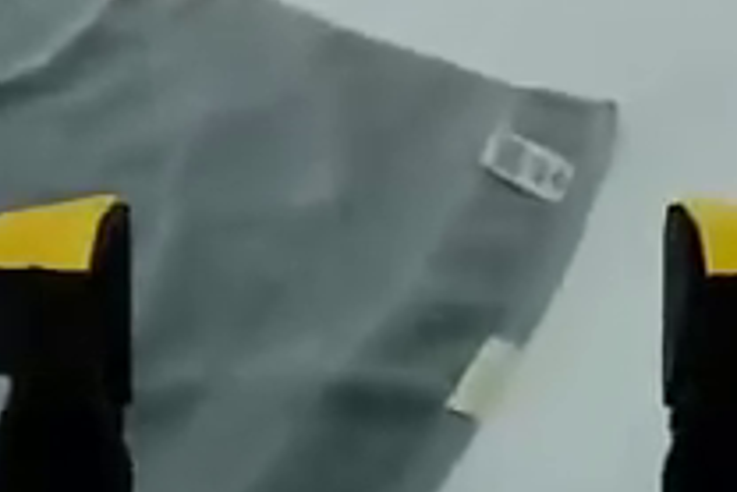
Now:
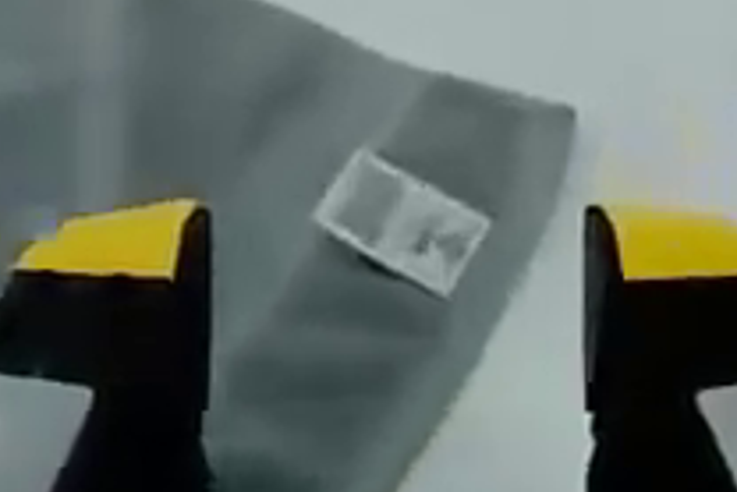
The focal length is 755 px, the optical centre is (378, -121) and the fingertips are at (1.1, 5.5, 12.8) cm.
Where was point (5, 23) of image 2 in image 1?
[216, 63]
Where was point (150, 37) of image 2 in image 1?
[337, 68]
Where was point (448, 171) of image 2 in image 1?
[547, 138]
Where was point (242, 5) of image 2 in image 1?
[389, 49]
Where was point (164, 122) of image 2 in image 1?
[361, 119]
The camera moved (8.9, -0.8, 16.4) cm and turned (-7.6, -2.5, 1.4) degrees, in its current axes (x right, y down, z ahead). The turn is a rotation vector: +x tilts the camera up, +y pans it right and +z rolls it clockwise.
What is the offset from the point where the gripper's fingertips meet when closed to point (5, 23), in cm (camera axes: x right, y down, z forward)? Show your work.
Same point in image 1: (216, 63)
Lens distortion: too large to triangulate
Depth ≈ 30.6 cm
Right of the camera ≈ -16.9 cm
Down from the camera ≈ 6.5 cm
Offset = (right, down, depth) − fingertips = (-16.9, 6.5, 30.6) − (1.1, 5.5, 12.8) = (-18.0, 1.0, 17.8) cm
Between the fingers? no
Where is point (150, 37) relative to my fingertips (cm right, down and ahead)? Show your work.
Same point in image 1: (337, 68)
Lens distortion: small
Without the rotation = (337, 68) rotated by (7.6, 2.5, -1.4) degrees = (374, -35)
Shift in x = 374 − 150 = 224 px
Pixels from centre = 374 − 378 = -4 px
Depth = (focal length × move right − pixels from centre × move ahead) ÷ shift = (755 × 8.9 − (-4) × 16.4) ÷ 224 = (6719.5 − (-65.6)) ÷ 224 = 6785.1 ÷ 224 = 30.3 cm
Right of the camera ≈ -9.6 cm
Down from the camera ≈ 6.7 cm
Offset = (right, down, depth) − fingertips = (-9.6, 6.7, 30.3) − (1.1, 5.5, 12.8) = (-10.7, 1.2, 17.5) cm
Between the fingers? no
